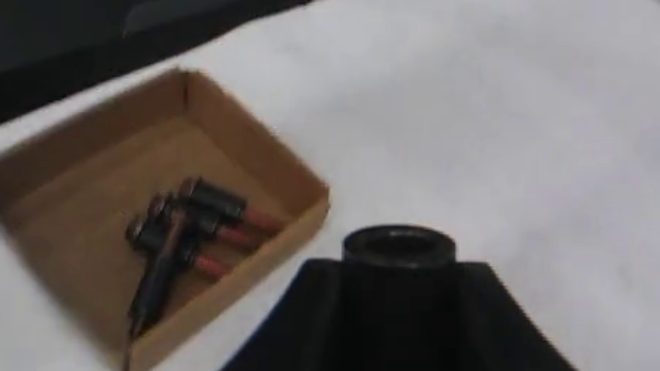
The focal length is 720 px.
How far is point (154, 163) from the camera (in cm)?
50.2
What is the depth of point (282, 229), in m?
0.483
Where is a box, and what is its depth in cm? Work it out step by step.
Position in the image: (63, 192)
Edge pixels: (45, 282), (251, 116)
Size in pixels = √((251 − 45)² + (282 − 116)²) = 265 px
True size ≈ 16.4 cm
Distance from the camera = focal length × true size ÷ size in pixels = 720 × 16.4 ÷ 265 = 44.6 cm
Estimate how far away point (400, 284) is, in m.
0.102
